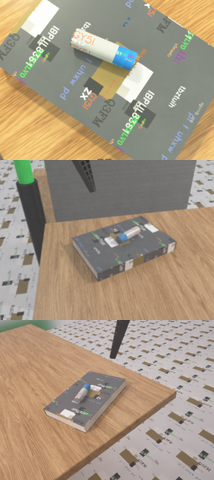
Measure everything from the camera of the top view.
[request] Along the viewing direction, how far away is the book at (106, 90)? Reply in plain English.
[reply] Maybe 27.0 centimetres.
[request] Find the depth of the battery at (103, 49). Reply in plain English.
[reply] The battery at (103, 49) sits about 25.4 centimetres away.
[request] Quick one: depth of pixel (0, 137)? Reply in plain English.
[reply] That's 28.4 centimetres.
